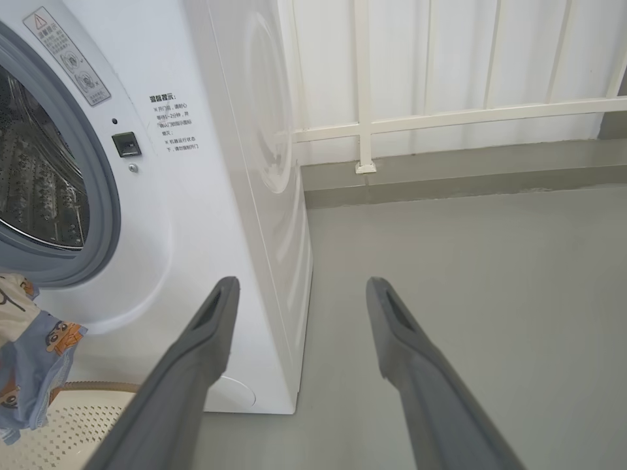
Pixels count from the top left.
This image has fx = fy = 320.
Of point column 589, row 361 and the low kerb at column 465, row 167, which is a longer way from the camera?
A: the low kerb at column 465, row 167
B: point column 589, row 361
A: the low kerb at column 465, row 167
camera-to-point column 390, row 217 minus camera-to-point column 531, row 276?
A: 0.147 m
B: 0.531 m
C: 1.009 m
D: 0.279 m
D: 0.279 m
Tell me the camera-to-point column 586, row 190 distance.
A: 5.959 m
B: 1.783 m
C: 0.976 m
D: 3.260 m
C: 0.976 m
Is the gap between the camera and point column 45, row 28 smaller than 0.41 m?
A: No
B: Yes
B: Yes
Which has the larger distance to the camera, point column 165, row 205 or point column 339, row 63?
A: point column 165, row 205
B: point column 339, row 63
B: point column 339, row 63
